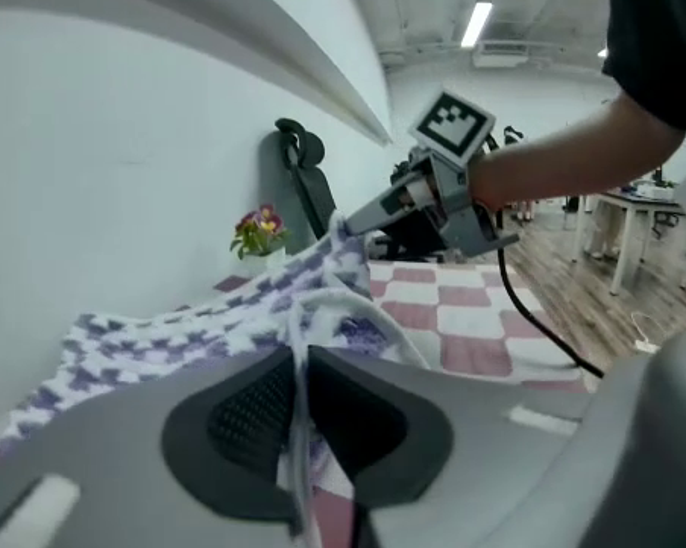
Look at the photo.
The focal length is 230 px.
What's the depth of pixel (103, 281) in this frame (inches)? 9.8 in.
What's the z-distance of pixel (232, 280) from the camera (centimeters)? 49.8 cm.
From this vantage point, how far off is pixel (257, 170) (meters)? 0.611 m.
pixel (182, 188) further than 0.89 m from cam No.
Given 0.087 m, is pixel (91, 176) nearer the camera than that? No.
